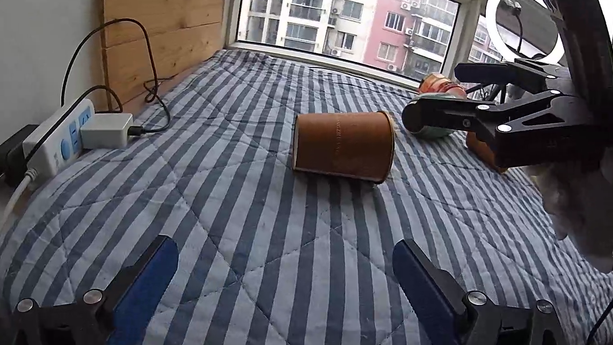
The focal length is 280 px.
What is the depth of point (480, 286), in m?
0.170
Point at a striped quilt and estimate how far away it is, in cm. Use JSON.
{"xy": [285, 319], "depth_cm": 14.4}
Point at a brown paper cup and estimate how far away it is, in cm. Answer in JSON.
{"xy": [335, 144], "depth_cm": 23.9}
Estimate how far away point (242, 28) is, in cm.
77.3
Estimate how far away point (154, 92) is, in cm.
39.0
